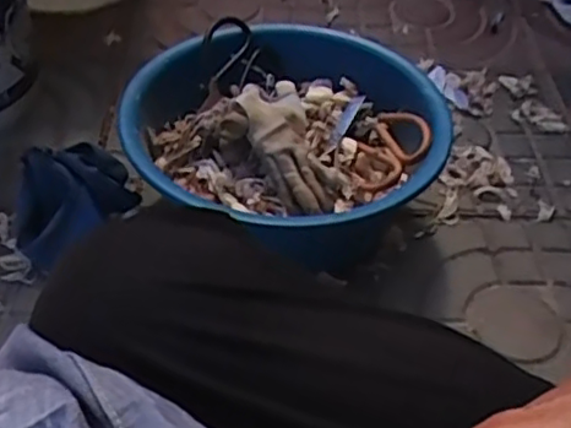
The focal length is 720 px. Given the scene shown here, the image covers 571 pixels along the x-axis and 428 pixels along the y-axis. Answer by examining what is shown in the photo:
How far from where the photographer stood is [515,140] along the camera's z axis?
0.88m

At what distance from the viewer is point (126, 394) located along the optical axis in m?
0.24

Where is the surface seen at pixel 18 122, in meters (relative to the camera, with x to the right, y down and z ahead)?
(-0.338, -0.117, 0.914)

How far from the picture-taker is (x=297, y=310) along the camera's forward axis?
11.64 inches

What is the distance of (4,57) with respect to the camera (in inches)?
32.99

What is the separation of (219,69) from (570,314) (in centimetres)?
45.5

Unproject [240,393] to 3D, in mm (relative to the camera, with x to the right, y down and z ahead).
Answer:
(-17, 68, 273)

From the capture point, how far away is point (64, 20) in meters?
1.04

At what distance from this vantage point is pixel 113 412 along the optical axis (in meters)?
0.24

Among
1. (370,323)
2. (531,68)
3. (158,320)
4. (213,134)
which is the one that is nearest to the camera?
(158,320)

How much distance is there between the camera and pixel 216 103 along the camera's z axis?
0.78m

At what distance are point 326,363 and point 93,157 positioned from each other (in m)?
0.53

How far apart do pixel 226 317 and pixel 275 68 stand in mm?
614

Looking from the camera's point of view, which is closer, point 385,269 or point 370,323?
point 370,323

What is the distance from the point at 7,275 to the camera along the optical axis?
746 mm

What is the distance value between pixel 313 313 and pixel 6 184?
2.040ft

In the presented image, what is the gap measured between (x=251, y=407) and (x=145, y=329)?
0.05 meters

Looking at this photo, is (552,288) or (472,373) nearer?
(472,373)

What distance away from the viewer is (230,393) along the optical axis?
27.3 centimetres

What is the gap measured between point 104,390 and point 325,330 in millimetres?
92

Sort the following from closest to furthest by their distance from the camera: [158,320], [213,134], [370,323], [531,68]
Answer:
[158,320] → [370,323] → [213,134] → [531,68]

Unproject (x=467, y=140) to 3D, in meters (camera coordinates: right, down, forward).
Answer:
(0.220, -0.089, 0.880)

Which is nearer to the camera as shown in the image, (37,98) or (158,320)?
(158,320)
